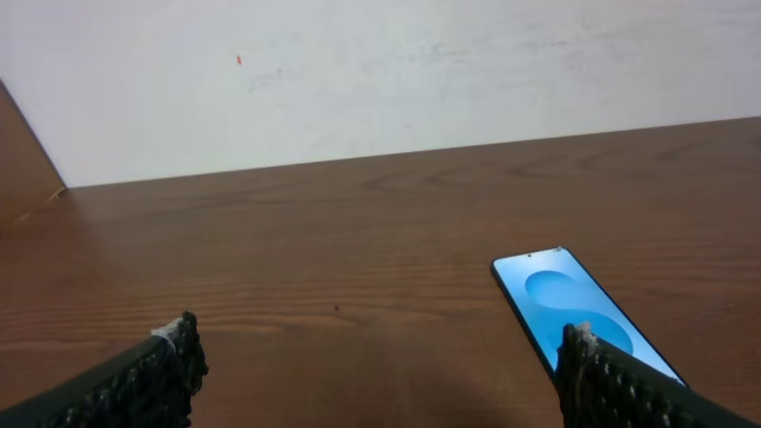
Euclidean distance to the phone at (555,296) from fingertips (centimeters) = 25.7
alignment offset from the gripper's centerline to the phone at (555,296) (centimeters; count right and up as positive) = (13.8, -12.3)
